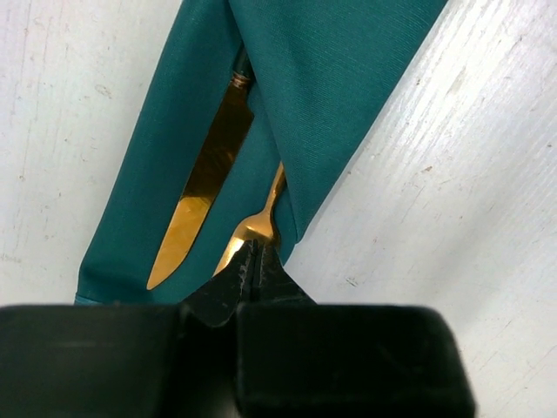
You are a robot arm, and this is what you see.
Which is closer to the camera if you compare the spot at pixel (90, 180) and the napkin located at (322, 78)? the napkin located at (322, 78)
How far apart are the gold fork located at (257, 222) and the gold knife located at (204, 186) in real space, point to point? 3.0 cm
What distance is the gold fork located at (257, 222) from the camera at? 16.2 cm
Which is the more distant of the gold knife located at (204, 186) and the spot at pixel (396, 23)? the gold knife located at (204, 186)
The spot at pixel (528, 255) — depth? 16.1 cm
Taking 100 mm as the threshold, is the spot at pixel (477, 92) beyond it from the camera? yes
